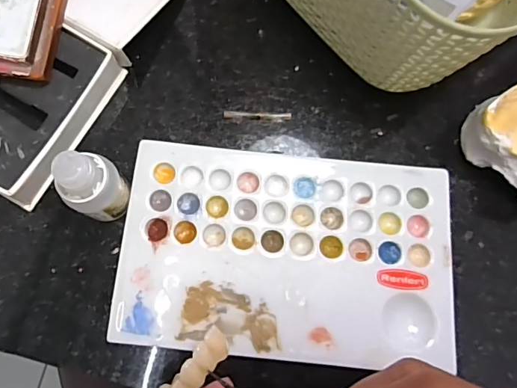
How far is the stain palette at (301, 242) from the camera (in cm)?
21.1
